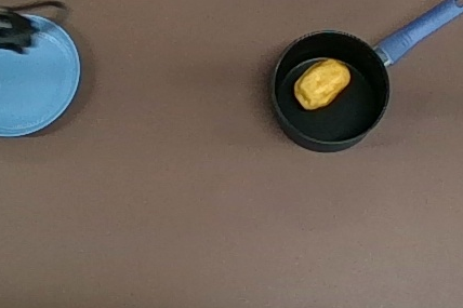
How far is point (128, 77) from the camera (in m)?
1.107
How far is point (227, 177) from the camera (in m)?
1.057
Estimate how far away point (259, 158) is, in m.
1.067
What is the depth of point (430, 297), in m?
1.002
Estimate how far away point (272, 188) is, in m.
1.052
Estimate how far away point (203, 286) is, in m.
1.005
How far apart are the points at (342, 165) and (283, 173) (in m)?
0.089
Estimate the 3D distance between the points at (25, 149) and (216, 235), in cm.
31.9
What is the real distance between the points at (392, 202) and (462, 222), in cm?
10.5
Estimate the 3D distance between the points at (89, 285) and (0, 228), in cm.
15.8
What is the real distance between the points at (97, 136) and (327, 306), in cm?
42.1
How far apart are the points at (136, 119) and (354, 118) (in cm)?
33.5
